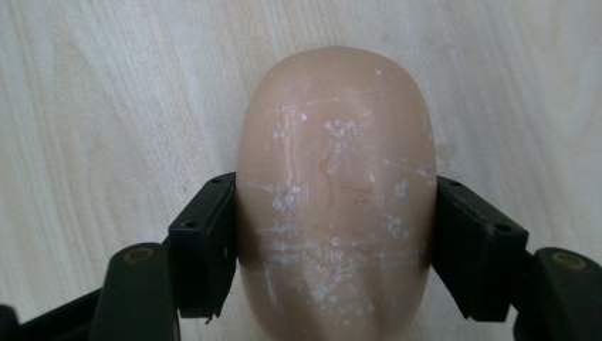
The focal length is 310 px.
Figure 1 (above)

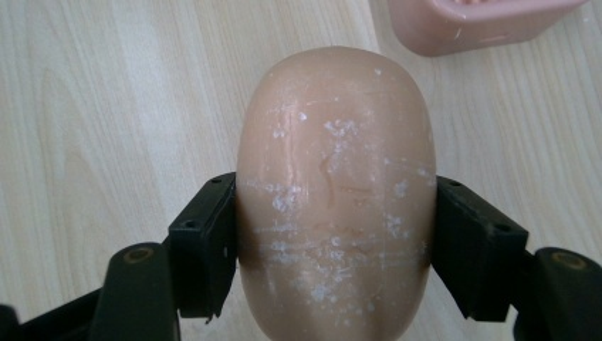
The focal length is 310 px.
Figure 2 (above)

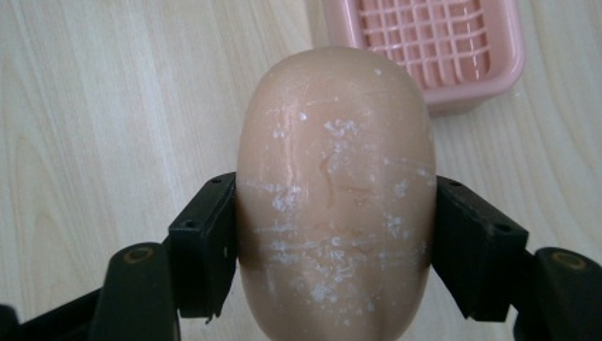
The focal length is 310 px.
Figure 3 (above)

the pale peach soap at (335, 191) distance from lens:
7 cm
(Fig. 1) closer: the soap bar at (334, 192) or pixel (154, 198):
The soap bar at (334, 192)
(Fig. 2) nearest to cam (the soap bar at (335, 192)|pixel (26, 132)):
The soap bar at (335, 192)
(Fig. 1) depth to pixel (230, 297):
11 cm
